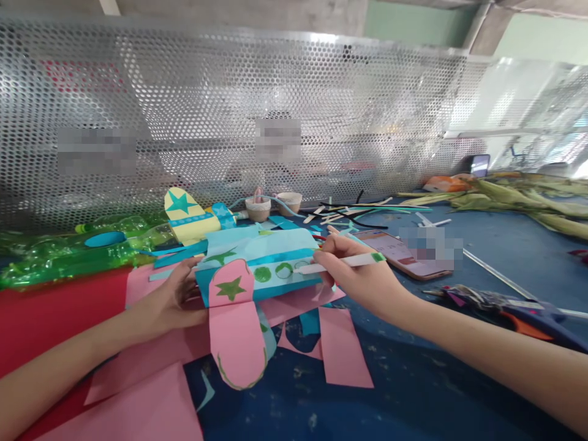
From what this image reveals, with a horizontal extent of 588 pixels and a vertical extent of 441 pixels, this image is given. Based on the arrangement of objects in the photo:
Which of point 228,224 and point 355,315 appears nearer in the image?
point 355,315

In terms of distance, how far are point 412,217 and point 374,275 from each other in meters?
0.460

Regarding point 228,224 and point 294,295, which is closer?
point 294,295

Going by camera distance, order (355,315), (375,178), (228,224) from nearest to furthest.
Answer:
(355,315) → (228,224) → (375,178)

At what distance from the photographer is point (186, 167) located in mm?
1023

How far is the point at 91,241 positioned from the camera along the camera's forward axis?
0.300m

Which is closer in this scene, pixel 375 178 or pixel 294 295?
pixel 294 295

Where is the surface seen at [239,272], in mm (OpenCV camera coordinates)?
(-58, 74, 201)

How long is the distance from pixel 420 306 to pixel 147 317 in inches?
10.11

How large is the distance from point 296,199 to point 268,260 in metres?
0.311

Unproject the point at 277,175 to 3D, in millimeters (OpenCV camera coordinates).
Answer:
(-72, -258, 835)

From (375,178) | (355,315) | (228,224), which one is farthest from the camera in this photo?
(375,178)

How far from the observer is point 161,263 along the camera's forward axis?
1.059ft

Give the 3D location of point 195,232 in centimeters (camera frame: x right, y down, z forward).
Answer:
(-21.7, 3.4, 40.1)

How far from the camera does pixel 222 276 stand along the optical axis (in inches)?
7.63

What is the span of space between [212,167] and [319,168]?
22.97 inches

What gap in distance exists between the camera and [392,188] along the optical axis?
0.758 metres

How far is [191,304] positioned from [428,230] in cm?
46.9

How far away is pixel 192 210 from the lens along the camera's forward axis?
42.0cm

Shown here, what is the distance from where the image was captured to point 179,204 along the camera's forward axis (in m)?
0.424

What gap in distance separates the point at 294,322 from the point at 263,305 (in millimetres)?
47

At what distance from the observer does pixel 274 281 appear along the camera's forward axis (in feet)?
0.774

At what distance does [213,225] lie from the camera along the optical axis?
42.0 centimetres
